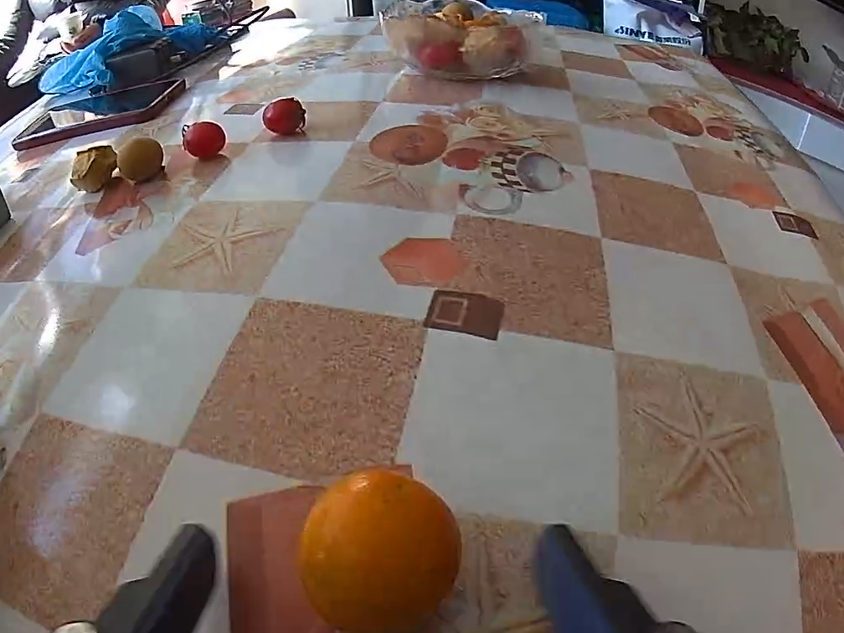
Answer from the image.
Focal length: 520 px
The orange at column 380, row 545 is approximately 3 cm in width.
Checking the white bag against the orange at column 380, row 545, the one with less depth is the orange.
